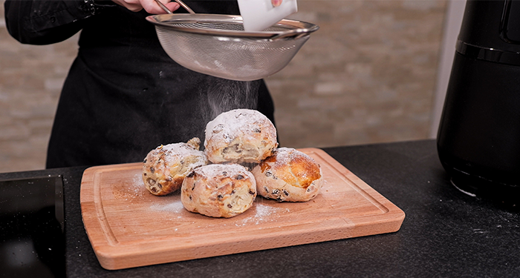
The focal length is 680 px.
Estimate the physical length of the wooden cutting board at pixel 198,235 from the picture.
I make the wooden cutting board at pixel 198,235 about 0.379 m.
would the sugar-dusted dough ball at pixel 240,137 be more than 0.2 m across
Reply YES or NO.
NO.
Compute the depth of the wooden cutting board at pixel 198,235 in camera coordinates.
Roughly 0.773 m from the viewpoint.
